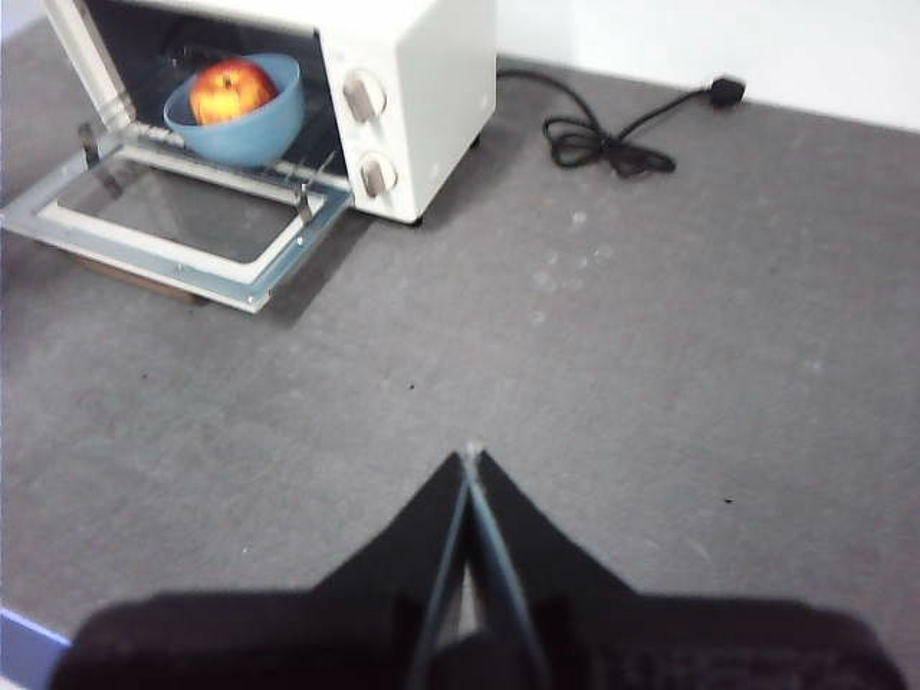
Question: I'm wondering whether the apple @ (232, 89) is less wide than 0.03 m. (Y/N)
Answer: N

Question: So how far away from us is the apple @ (232, 89) in this picture? (Unit: m)
Answer: Roughly 0.53 m.

